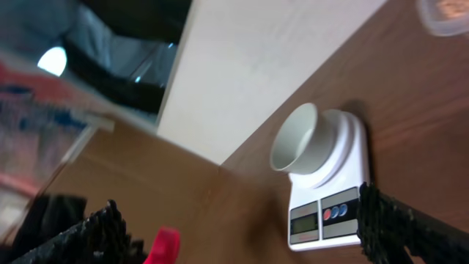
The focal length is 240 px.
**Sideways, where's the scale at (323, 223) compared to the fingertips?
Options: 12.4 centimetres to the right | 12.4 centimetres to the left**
12.4 centimetres to the right

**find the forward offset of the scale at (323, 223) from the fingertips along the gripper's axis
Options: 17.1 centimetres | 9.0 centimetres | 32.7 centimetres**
17.1 centimetres

